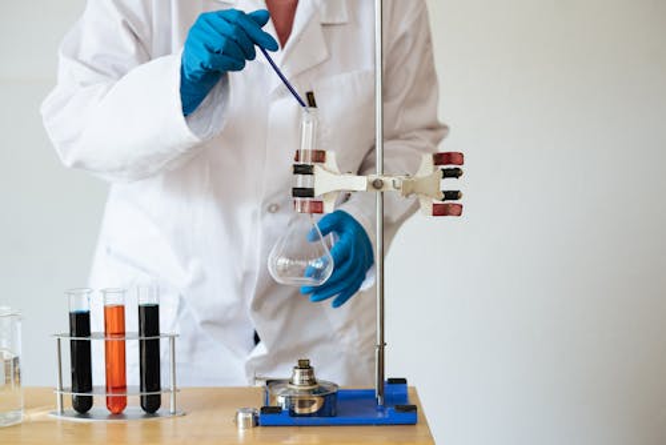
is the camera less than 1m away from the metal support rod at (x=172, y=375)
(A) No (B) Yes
A
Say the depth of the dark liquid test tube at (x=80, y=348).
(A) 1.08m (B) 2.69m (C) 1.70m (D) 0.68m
C
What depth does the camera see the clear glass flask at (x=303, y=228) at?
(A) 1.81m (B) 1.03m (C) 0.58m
A
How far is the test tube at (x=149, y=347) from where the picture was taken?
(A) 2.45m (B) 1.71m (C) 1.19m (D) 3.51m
B
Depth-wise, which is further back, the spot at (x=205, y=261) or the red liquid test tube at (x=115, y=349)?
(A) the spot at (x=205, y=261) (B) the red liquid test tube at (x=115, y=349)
A
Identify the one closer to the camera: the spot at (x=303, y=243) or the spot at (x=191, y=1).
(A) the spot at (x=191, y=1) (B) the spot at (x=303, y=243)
B
